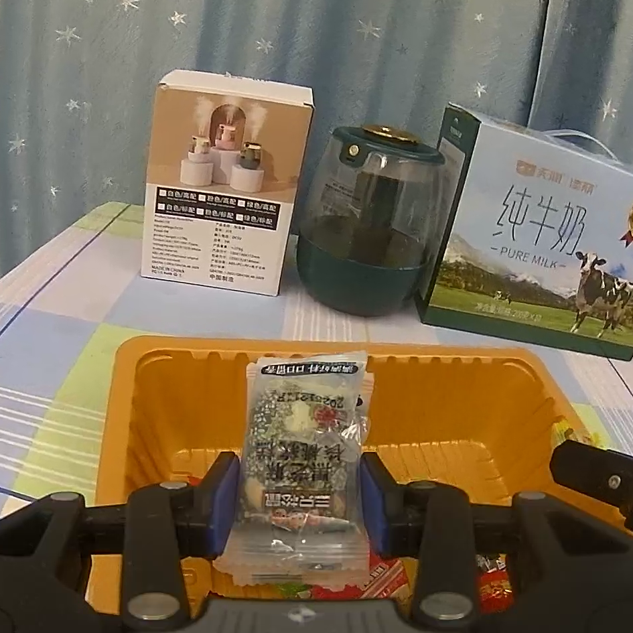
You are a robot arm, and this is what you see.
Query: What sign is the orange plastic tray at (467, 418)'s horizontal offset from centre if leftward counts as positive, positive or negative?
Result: negative
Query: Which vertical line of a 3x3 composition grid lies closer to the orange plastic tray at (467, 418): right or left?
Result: right
